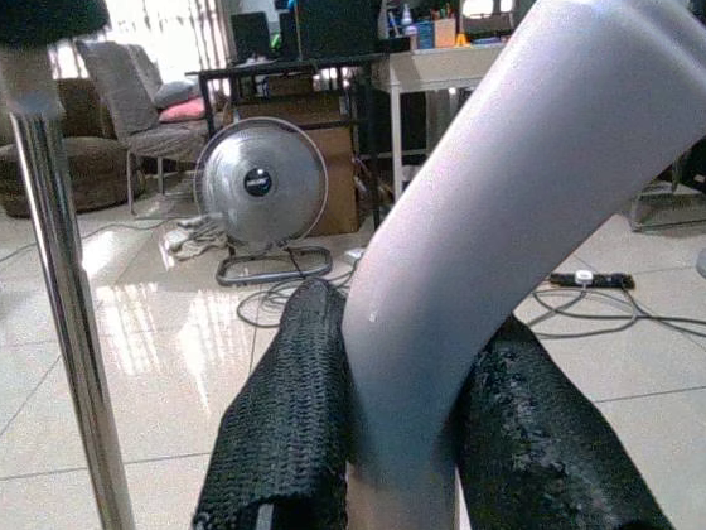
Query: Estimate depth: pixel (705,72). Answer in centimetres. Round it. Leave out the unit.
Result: 6
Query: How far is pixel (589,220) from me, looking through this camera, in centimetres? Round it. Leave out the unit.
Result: 7
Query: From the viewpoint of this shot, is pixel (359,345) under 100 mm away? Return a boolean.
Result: true
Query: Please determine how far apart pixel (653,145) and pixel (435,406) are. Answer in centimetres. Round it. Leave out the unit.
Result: 4
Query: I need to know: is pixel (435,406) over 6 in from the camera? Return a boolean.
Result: false
